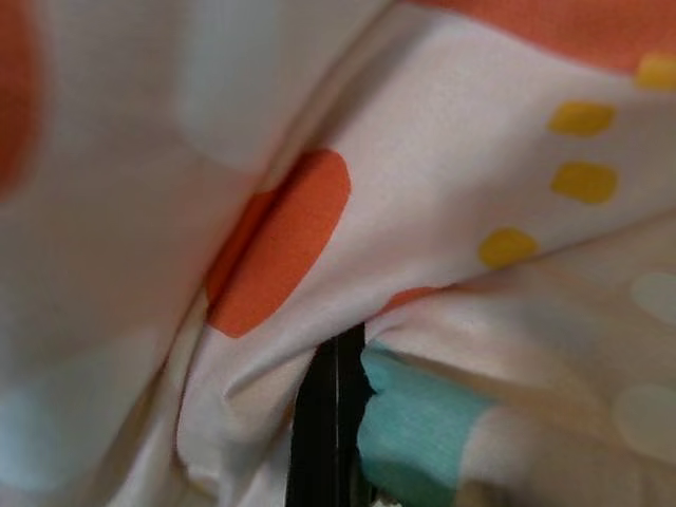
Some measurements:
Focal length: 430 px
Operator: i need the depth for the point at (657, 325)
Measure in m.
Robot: Maybe 0.072 metres.
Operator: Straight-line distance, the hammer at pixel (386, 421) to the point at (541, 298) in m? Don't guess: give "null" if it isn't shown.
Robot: null
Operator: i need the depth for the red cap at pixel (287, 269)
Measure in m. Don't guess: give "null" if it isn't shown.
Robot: null
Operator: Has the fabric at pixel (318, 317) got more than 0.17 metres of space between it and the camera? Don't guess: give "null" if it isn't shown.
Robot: Nope
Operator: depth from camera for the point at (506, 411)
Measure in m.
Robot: 0.063 metres.
